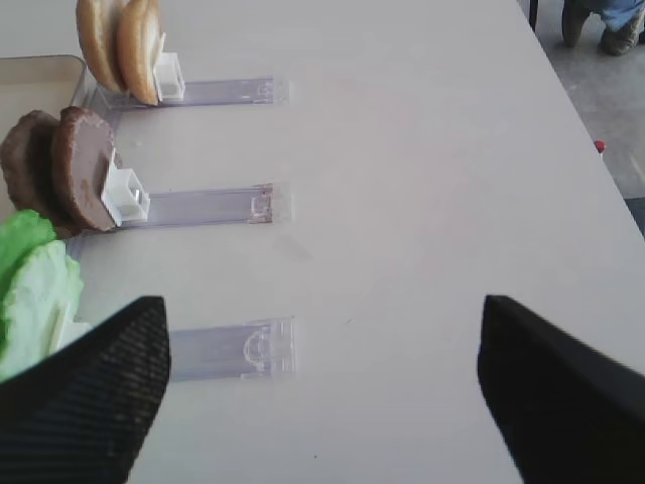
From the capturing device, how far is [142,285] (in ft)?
1.20

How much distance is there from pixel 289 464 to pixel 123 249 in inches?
8.04

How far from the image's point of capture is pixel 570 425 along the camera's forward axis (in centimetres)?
8.2

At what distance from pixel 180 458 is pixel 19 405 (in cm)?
25.2

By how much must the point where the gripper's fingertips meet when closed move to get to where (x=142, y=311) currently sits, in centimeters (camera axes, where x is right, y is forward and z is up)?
(-3.9, -1.6, 0.7)

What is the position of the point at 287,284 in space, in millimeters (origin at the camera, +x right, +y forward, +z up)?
(-28, 363, -43)

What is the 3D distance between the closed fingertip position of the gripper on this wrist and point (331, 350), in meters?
0.22

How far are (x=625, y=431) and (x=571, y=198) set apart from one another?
387 millimetres

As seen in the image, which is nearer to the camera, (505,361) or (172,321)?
(505,361)

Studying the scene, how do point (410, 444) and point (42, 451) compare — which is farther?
point (410, 444)

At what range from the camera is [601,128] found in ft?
5.40

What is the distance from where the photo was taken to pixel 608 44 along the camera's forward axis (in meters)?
1.90

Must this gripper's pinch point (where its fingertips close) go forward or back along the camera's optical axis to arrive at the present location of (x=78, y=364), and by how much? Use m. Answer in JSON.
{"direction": "back", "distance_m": 0.037}

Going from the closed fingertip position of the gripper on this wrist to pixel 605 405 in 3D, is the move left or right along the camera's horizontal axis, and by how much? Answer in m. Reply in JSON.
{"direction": "right", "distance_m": 0.041}

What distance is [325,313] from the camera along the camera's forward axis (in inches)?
13.76

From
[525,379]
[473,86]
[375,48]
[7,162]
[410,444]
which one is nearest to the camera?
[525,379]

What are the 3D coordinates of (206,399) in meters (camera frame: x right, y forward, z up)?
(-0.076, 0.314, -0.110)

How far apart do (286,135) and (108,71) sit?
0.528 ft

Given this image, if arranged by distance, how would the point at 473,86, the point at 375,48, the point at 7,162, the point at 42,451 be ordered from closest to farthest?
the point at 42,451, the point at 7,162, the point at 473,86, the point at 375,48

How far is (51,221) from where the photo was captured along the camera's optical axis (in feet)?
1.13

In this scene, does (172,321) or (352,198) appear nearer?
(172,321)

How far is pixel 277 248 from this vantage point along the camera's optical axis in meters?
0.38

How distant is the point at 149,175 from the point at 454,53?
0.34 meters

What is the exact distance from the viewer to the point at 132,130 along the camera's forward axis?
463mm

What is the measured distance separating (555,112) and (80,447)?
19.63 inches

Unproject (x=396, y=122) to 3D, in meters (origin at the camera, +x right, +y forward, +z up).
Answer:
(0.068, 0.471, 0.099)

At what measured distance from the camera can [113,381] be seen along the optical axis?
0.09 meters
